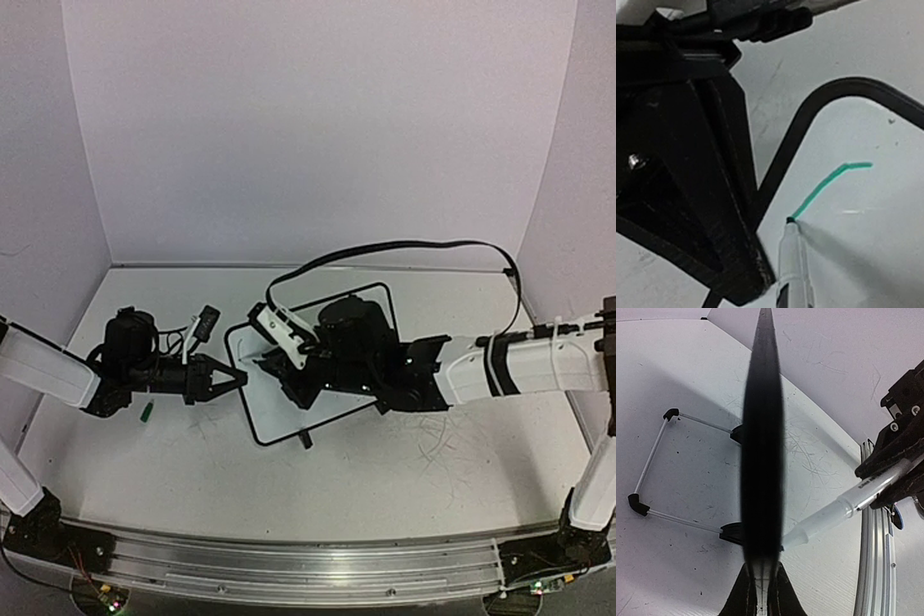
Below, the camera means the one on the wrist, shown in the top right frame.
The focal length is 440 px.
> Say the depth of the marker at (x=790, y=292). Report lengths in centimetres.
10.5 cm.
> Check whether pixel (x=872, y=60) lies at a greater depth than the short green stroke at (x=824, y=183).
Yep.
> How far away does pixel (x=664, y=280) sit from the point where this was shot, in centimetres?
27.7 cm.
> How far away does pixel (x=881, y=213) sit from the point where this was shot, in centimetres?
11.8 cm.
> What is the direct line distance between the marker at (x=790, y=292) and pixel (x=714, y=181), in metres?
0.045 m.
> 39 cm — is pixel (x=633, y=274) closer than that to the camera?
Yep.
